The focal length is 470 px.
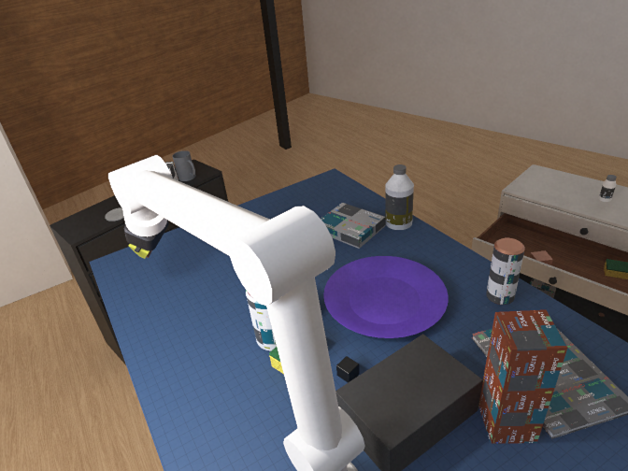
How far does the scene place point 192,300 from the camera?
3.482 feet

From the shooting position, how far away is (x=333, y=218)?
1.241m

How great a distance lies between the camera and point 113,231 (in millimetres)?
1722

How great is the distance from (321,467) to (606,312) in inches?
75.58

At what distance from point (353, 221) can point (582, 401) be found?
62.5 cm

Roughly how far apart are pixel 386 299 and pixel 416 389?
0.294m

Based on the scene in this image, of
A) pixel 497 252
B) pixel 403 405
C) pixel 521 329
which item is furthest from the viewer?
pixel 497 252

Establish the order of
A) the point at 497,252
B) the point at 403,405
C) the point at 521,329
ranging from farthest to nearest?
the point at 497,252, the point at 403,405, the point at 521,329

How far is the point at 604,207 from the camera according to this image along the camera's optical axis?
6.199ft

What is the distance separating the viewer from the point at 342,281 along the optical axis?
1.053m

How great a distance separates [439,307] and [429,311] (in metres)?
0.021

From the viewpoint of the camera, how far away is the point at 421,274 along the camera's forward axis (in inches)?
41.28

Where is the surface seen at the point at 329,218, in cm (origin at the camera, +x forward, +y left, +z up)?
(124.2, -4.0, 4.6)

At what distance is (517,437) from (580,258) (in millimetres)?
1434

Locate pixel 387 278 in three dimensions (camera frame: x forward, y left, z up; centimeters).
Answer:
(106.6, -16.3, -9.5)

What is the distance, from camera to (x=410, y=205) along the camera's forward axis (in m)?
1.191

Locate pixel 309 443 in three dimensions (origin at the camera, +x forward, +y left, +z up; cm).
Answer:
(57.1, 0.6, -25.3)

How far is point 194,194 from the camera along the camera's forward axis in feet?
1.879

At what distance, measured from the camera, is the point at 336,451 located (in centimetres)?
57.9

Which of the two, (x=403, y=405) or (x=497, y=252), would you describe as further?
(x=497, y=252)

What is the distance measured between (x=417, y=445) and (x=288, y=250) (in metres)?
0.439
